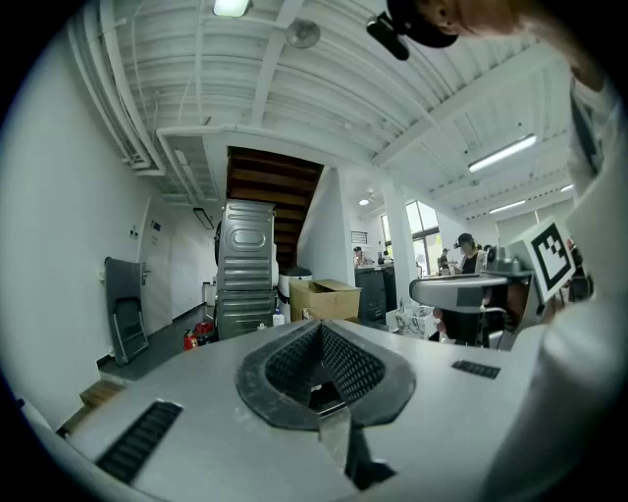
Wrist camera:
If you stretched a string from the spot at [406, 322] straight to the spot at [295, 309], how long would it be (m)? around 1.04 metres
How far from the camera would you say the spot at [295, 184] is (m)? around 2.00 metres
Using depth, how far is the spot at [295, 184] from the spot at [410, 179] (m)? around 2.06 metres
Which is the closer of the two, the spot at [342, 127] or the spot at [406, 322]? the spot at [406, 322]
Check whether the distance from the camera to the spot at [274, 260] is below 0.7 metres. no
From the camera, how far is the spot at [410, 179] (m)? around 2.30 metres
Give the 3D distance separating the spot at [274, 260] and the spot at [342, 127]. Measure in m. around 1.68 metres
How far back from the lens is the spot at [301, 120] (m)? around 1.30 metres
